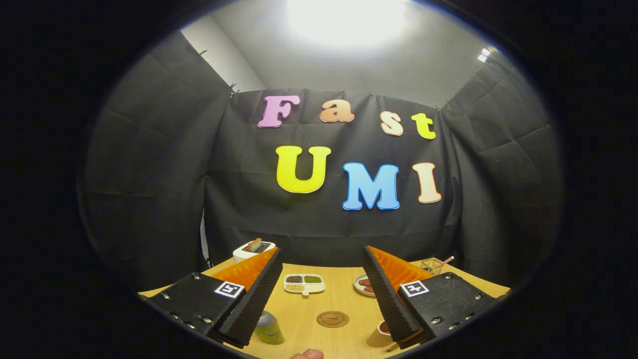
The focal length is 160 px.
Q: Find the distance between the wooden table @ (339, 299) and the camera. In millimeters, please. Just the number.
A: 424
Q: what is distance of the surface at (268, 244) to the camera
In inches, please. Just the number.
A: 24.7
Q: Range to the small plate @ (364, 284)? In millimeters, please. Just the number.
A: 499
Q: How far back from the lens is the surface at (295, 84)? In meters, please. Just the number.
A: 1.968
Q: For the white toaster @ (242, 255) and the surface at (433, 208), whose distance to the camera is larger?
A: surface at (433, 208)
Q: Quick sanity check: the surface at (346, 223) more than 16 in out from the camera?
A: Yes
